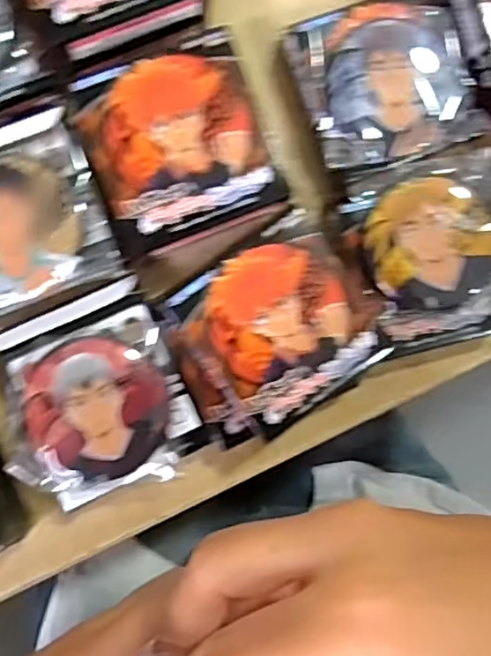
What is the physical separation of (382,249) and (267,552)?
5.49 inches

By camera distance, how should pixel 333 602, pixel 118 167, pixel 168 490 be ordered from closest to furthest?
pixel 333 602 → pixel 118 167 → pixel 168 490

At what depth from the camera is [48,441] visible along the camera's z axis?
24.1 centimetres

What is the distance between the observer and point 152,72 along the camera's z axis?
0.783 feet

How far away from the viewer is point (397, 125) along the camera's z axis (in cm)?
25.7

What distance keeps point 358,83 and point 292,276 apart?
0.285 feet

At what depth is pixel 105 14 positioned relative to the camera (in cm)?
24.2

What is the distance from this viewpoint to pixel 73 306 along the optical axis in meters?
0.256

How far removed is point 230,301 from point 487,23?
160 mm

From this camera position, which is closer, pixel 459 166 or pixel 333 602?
pixel 333 602

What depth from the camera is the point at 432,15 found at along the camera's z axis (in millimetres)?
262

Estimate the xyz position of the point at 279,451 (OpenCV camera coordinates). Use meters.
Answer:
(0.016, 0.056, 0.283)

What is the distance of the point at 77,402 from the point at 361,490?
0.866 feet

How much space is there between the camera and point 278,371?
238mm

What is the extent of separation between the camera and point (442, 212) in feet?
0.835

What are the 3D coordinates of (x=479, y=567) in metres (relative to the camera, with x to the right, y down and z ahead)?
(0.060, 0.061, 0.155)

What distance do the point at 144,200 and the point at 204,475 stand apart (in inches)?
4.82

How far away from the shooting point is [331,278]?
0.244 m

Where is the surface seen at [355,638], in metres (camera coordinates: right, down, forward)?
(0.026, 0.072, 0.143)

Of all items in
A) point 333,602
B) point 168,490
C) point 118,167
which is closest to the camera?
point 333,602

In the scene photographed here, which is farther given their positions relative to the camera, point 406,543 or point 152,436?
point 152,436

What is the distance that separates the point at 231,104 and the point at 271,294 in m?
0.074
